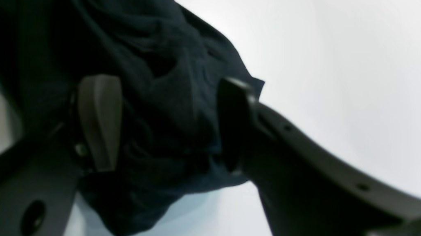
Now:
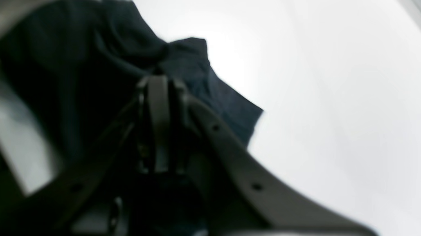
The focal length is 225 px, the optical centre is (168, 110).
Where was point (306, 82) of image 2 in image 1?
[314, 48]
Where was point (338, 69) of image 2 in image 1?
[350, 35]
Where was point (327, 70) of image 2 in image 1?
[338, 36]
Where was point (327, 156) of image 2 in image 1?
[331, 130]
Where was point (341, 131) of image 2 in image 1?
[349, 103]
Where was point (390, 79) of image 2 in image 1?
[405, 50]
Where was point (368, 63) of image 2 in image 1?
[383, 30]
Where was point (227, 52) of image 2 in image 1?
[227, 8]
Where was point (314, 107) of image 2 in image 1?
[321, 77]
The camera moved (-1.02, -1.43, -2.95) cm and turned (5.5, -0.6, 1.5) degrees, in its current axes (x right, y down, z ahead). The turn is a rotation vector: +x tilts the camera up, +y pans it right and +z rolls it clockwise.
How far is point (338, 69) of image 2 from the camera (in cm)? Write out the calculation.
Same point in image 1: (350, 35)
Lens distortion: small
Without the rotation = (350, 35) rotated by (-5.5, 0.6, -1.5) degrees = (347, 53)
Disparity in y = 53 - 69 = -16 px
Pixels from centre = 53 - 110 = -57 px
Depth = (focal length × move down - pixels from centre × move ahead) / disparity = (225 × (-1.43) - (-57) × (-2.95)) / (-16) = (-321.75 - 168.15) / (-16) = -489.9 / (-16) = 30.6 cm
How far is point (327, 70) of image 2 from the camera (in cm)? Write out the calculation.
Same point in image 1: (338, 36)
Lens distortion: small
Without the rotation = (338, 36) rotated by (-5.5, 0.6, -1.5) degrees = (335, 54)
Disparity in y = 54 - 70 = -16 px
Pixels from centre = 54 - 110 = -56 px
Depth = (focal length × move down - pixels from centre × move ahead) / disparity = (225 × (-1.43) - (-56) × (-2.95)) / (-16) = (-321.75 - 165.2) / (-16) = -486.95 / (-16) = 30.4 cm
